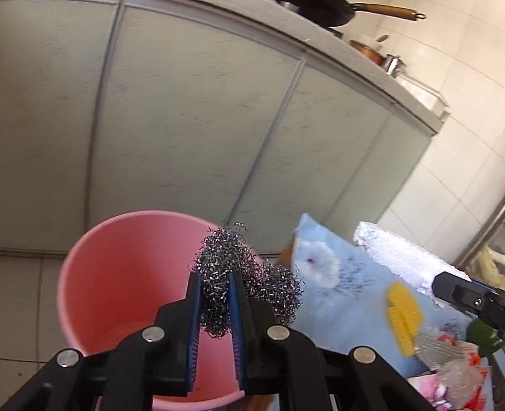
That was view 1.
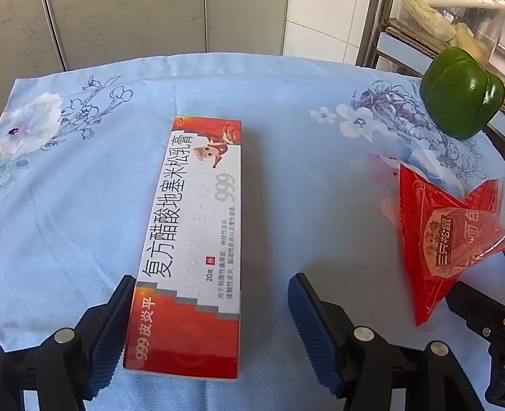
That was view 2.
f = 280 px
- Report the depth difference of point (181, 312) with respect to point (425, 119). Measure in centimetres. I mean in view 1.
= -77.0
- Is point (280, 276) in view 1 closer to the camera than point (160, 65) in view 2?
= Yep.
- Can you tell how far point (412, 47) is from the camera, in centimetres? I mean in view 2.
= 32.3
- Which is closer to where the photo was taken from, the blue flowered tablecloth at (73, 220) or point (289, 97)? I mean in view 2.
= blue flowered tablecloth at (73, 220)
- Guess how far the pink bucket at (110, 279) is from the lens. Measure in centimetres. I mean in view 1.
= 29.6
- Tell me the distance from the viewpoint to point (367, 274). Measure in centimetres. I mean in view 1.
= 40.2
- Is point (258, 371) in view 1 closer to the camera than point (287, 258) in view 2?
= Yep.
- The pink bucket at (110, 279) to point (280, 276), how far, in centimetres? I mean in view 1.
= 24.0
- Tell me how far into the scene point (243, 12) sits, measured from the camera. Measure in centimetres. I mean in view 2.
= 70.7
